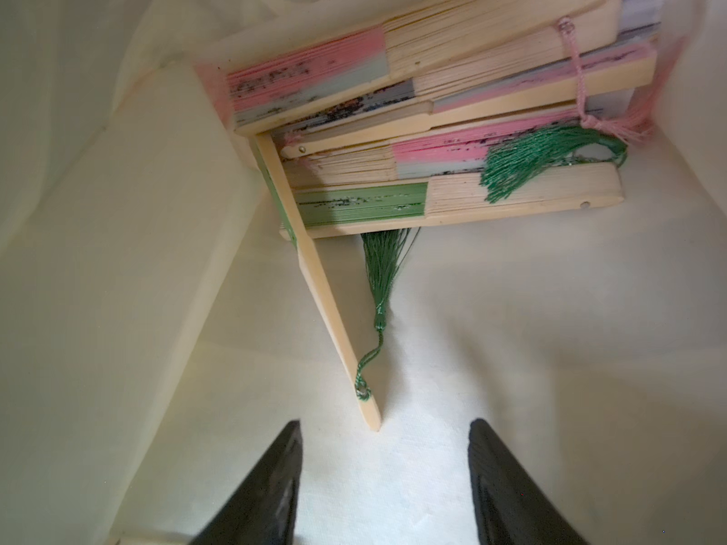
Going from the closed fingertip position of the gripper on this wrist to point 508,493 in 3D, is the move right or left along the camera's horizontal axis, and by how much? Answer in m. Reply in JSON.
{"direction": "right", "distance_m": 0.030}

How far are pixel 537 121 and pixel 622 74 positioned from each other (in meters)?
0.041

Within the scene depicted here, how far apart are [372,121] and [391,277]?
92mm

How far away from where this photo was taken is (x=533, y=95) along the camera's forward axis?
0.159 m

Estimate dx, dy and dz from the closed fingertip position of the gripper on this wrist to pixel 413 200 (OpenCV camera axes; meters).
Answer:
(0.028, -0.092, 0.096)

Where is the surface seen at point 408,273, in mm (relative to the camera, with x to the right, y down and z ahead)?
(31, 0, 207)

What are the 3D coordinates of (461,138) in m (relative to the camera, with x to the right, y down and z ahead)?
(0.059, -0.075, 0.180)

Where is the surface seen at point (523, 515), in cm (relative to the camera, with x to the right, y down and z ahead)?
(3.5, 5.0, 6.6)

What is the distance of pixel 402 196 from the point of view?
19.4cm

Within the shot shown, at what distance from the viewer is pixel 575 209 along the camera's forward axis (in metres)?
0.179

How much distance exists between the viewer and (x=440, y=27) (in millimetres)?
150

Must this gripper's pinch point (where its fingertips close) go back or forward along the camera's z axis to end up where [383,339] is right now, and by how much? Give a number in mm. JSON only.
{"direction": "forward", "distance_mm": 103}

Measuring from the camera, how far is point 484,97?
0.164m

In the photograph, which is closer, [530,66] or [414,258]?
[530,66]

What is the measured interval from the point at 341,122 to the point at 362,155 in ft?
0.073

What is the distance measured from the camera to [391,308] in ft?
0.673

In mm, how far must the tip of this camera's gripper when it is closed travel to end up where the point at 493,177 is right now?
151

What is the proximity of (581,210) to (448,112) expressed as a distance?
98 mm

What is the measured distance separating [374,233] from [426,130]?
0.071 meters

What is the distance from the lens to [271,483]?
0.080m

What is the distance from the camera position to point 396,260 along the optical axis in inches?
8.25

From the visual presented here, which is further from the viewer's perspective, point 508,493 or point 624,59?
point 624,59

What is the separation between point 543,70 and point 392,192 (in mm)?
100

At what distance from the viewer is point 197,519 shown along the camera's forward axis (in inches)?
7.61

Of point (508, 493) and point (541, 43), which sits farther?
point (541, 43)
